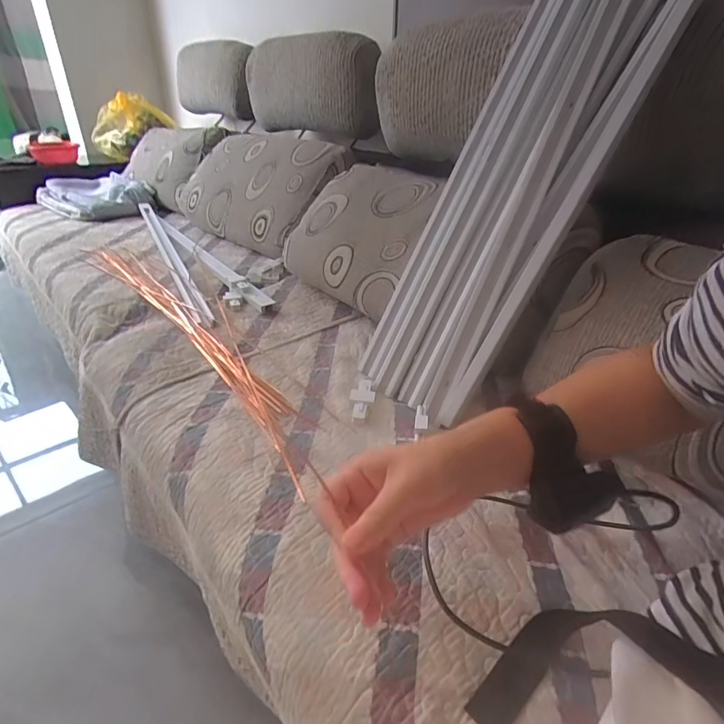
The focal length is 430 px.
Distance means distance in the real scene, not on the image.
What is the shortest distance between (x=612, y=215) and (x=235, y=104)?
3.721 ft

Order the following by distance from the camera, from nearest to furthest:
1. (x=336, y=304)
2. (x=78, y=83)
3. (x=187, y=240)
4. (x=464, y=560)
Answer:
(x=464, y=560) → (x=336, y=304) → (x=187, y=240) → (x=78, y=83)

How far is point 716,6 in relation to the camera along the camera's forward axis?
0.520 m

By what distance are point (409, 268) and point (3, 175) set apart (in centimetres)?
150.5

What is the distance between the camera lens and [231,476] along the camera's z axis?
0.495 metres

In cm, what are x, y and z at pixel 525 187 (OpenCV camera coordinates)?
(21.3, -22.7, 56.6)

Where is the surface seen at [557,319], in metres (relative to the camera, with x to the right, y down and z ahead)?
(0.250, -0.055, 0.557)

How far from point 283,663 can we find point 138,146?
165.2cm

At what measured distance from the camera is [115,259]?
1.012 meters

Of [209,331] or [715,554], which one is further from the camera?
[209,331]

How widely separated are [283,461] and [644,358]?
1.242 ft

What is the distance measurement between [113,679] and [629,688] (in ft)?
2.208

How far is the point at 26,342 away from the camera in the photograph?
1483mm

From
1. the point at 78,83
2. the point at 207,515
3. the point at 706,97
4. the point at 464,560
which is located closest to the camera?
the point at 464,560

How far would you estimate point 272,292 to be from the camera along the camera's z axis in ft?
2.929

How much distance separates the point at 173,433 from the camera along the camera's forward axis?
21.96 inches

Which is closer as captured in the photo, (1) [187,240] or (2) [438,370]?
(2) [438,370]

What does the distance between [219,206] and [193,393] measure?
0.677 meters

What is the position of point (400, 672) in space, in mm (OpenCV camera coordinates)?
(31, 251, 351)

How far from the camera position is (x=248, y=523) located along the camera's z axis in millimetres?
450

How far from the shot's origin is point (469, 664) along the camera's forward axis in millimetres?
358

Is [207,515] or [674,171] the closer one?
[207,515]

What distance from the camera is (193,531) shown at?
0.480m
